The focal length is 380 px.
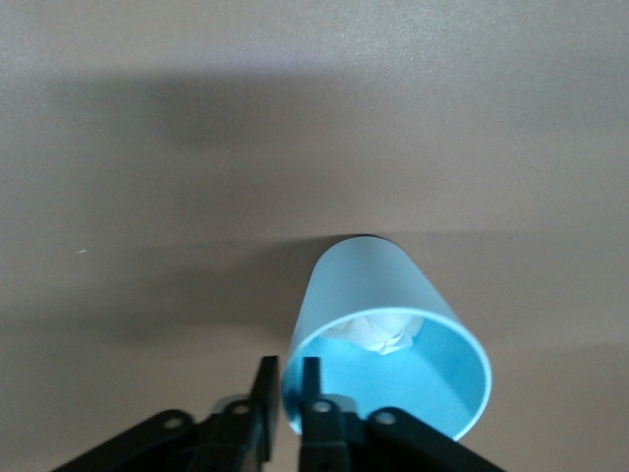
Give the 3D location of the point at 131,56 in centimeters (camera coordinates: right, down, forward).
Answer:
(-8.3, -8.1, 16.9)

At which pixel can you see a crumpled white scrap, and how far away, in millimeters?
(380,332), 198 millimeters

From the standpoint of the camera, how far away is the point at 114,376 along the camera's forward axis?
245 mm

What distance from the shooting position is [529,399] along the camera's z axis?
25.6 cm

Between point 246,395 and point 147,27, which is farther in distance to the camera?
point 147,27

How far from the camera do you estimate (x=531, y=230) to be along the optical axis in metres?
0.204

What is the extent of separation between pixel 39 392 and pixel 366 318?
8.86 inches

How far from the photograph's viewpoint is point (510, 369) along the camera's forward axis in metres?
0.244

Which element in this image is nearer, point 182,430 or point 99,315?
point 182,430

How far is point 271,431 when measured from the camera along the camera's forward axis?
0.436 ft

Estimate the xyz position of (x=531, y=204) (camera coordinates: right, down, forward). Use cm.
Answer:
(11.2, -1.8, 19.8)

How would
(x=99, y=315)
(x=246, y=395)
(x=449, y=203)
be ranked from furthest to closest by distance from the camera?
(x=99, y=315) > (x=449, y=203) > (x=246, y=395)

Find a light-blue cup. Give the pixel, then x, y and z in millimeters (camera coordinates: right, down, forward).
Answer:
(373, 310), at (20, 25, 133)

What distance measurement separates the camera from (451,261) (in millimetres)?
212

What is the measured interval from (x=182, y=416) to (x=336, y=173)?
0.416 feet

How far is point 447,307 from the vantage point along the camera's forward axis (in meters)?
0.151

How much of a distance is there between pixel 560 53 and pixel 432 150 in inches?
2.69

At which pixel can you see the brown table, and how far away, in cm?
(197, 147), 18.6 cm

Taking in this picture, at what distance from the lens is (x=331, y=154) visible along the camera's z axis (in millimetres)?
188

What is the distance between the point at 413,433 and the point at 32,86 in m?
0.212
